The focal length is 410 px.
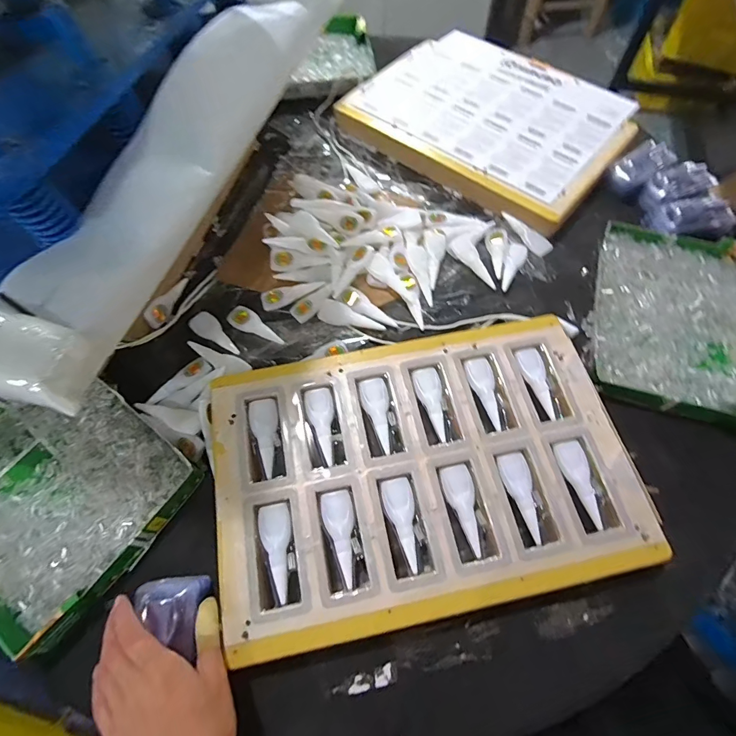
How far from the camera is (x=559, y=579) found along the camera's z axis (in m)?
0.37

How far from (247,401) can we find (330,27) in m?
0.82

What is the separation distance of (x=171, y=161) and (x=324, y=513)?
15.75 inches

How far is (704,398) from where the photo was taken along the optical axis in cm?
48.0

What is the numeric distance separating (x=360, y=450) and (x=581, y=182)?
0.52 meters

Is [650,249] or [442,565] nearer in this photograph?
[442,565]

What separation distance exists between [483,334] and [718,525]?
33.8cm

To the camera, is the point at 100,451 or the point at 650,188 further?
the point at 650,188

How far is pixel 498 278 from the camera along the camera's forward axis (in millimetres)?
559

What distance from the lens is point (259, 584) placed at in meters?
0.37

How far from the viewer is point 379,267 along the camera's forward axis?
540mm

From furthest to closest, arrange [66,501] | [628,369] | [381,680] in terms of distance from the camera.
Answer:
[628,369] → [66,501] → [381,680]

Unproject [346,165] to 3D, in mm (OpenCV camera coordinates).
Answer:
(-35, -332, 668)

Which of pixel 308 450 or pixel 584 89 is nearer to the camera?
pixel 308 450

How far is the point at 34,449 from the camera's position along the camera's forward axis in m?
0.47

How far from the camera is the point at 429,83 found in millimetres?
710

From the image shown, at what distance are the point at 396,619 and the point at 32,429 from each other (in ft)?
1.48

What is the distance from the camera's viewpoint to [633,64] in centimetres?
203.2

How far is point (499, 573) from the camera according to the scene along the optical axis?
14.75 inches

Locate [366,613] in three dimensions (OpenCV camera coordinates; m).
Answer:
(-0.002, 0.216, 0.360)

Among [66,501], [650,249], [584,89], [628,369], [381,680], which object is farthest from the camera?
[584,89]

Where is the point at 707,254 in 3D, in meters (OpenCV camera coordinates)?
(0.469, -0.156, 0.563)

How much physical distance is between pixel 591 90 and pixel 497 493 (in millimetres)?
707
